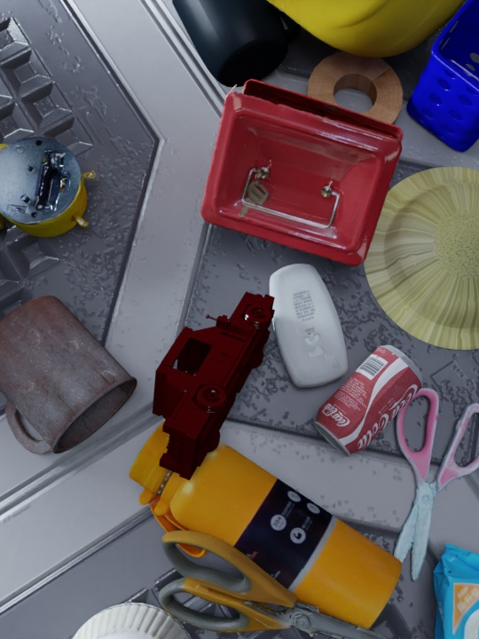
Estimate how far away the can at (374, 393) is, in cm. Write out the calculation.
Opposite edges: (407, 357), (329, 441)
True span parallel to the image plane ≈ 10.2 cm
Span in the image = √((407 - 329)² + (441 - 357)²) = 115 px
Focal length ≈ 810 px
Depth = focal length × true span / span in the image = 810 × 10.2 / 115 = 71.8 cm
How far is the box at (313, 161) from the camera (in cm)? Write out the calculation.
Opposite edges: (215, 142), (387, 194)
True span parallel to the image plane ≈ 16.3 cm
Span in the image = √((387 - 215)² + (194 - 142)²) = 180 px
Depth = focal length × true span / span in the image = 810 × 16.3 / 180 = 73.3 cm
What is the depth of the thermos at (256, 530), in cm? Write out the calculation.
Opposite edges: (136, 457), (391, 594)
True span parallel to the image plane ≈ 24.2 cm
Span in the image = √((391 - 136)² + (594 - 457)²) = 289 px
Depth = focal length × true span / span in the image = 810 × 24.2 / 289 = 67.8 cm
